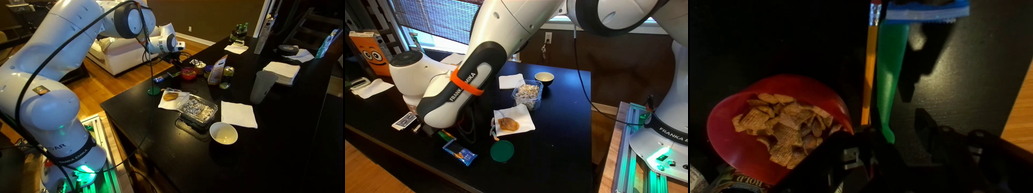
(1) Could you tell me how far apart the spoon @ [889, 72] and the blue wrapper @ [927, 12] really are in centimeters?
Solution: 5.5 cm
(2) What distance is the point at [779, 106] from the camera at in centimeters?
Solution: 17.6 cm
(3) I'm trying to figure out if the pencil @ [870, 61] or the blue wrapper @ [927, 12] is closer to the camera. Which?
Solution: The blue wrapper
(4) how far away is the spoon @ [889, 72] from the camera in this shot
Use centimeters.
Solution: 16.2 cm
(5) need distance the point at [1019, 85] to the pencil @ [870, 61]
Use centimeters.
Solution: 14.2 cm
